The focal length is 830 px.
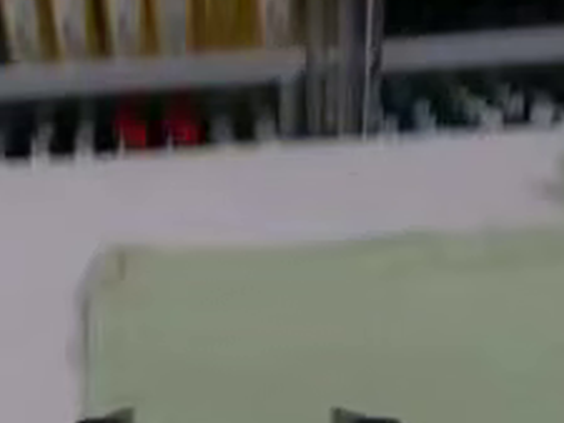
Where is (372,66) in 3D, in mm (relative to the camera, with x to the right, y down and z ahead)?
(118, -195, 1142)

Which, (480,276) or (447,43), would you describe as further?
(447,43)

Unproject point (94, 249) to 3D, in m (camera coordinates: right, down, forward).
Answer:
(-0.131, 0.026, 0.562)

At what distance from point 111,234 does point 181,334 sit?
137 millimetres

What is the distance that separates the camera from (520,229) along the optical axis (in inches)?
23.17

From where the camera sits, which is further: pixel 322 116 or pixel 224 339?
pixel 322 116

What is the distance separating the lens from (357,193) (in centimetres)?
64.1

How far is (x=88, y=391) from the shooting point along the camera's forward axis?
16.68 inches

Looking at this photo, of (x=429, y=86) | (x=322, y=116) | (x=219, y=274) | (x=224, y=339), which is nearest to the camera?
(x=224, y=339)

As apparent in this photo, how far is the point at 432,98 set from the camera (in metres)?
1.482

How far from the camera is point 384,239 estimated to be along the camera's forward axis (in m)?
0.577

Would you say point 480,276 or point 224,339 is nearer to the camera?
point 224,339

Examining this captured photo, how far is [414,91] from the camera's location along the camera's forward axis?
1.513 meters

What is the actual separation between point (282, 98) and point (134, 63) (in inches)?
14.42

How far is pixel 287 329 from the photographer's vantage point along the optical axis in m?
0.477

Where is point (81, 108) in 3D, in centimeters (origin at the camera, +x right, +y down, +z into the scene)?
(-35.2, -17.9, 142.3)

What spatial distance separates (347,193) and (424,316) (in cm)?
17.0

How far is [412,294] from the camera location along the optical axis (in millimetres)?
510

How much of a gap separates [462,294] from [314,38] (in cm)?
74.9

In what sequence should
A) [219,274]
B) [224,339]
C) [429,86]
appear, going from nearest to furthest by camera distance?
[224,339]
[219,274]
[429,86]

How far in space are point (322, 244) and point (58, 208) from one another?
0.202 m

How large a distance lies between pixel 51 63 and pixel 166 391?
0.866 metres

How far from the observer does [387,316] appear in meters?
0.491
